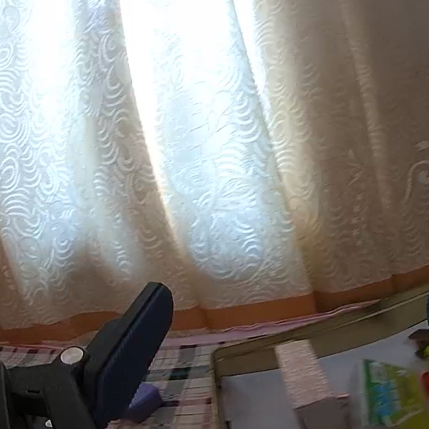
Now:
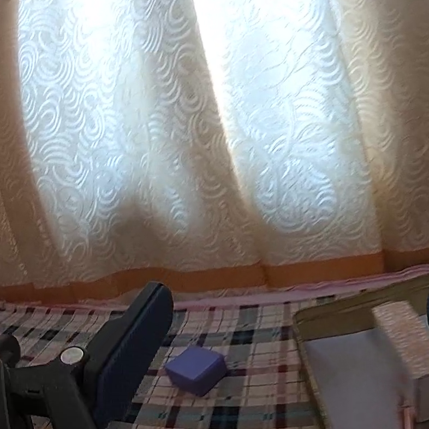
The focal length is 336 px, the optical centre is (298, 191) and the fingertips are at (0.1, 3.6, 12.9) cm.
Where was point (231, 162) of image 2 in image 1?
[165, 216]
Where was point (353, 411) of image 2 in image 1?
out of view
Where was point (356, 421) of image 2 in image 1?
out of view
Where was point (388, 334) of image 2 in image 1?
[283, 369]
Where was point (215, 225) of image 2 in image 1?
[155, 273]
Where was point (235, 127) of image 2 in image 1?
[168, 184]
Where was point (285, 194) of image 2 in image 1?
[214, 244]
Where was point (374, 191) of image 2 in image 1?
[299, 238]
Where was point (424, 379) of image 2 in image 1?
[301, 410]
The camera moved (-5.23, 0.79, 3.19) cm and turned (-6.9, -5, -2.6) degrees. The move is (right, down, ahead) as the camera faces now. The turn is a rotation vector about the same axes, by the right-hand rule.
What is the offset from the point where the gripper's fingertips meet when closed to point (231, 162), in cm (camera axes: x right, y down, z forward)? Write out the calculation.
Match in image 1: (165, 216)
Lens distortion: too large to triangulate
Depth ~ 36.1 cm
Right of the camera = (x - centre x) * depth / focal length = (231 - 298) * 36.1 / 336 = -7.2 cm
Down from the camera = (y - centre y) * depth / focal length = (162 - 191) * 36.1 / 336 = -3.1 cm
From the fingertips = (right, down, depth) - fingertips = (-7.2, -3.1, 36.1) - (0.1, 3.6, 12.9) = (-7.3, -6.7, 23.2) cm
Between the fingers? no
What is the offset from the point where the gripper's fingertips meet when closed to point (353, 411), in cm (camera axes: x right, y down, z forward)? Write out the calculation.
Match in image 1: out of view, so can't triangulate
Depth ~ 18.8 cm
Right of the camera ~ 3.7 cm
Down from the camera ~ 14.8 cm
From the fingertips = (right, down, depth) - fingertips = (3.7, 14.8, 18.8) - (0.1, 3.6, 12.9) = (3.6, 11.2, 5.9) cm
Between the fingers? no
